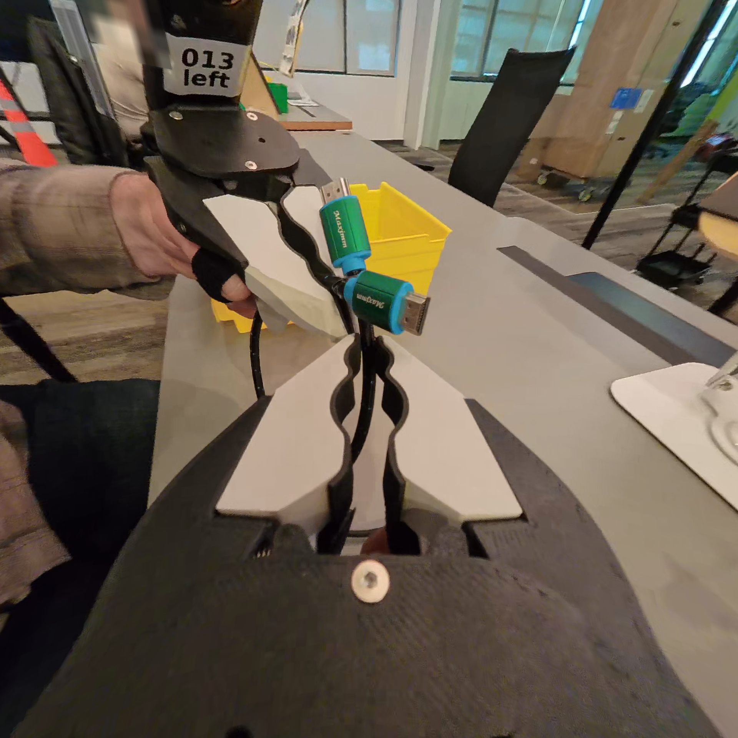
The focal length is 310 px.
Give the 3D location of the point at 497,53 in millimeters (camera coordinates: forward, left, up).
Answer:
(4294, -1783, 4374)

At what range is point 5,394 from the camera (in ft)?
1.003

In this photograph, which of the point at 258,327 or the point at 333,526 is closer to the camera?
the point at 258,327

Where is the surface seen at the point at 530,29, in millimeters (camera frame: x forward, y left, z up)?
(4224, -2200, 4638)

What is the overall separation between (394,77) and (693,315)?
539.2 centimetres

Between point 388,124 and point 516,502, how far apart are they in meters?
5.771

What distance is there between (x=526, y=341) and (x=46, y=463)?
0.517m

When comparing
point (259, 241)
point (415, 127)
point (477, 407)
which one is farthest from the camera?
point (415, 127)

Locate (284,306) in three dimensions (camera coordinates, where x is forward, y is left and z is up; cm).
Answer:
(14.5, 3.9, 2.9)

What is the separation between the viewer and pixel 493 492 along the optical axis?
0.068 metres

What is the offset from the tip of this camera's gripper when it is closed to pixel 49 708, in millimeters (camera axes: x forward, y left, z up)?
(-112, 42, -59)

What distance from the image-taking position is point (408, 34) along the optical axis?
397.3 cm

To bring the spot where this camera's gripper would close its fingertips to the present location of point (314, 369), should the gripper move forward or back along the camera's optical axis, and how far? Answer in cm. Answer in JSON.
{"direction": "back", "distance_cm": 4.5}

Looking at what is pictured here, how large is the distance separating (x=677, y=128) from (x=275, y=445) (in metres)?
6.457

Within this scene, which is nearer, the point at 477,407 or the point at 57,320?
the point at 477,407

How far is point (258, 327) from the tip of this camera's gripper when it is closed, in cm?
8.4

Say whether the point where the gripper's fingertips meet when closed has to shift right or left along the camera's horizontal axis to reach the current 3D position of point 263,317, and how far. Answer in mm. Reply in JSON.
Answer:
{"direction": "left", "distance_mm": 63}

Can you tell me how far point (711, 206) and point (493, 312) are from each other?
22.2 cm

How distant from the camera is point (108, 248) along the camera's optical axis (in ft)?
0.794

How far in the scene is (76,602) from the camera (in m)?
0.221

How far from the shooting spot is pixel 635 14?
2.405m

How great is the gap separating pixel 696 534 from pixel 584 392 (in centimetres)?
14.6

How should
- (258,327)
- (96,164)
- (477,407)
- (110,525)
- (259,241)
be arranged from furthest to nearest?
1. (96,164)
2. (110,525)
3. (258,327)
4. (259,241)
5. (477,407)

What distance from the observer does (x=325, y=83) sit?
3.988 metres

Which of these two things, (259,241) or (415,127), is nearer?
(259,241)

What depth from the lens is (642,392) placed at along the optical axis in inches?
13.50

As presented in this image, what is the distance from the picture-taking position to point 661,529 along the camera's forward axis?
242 millimetres
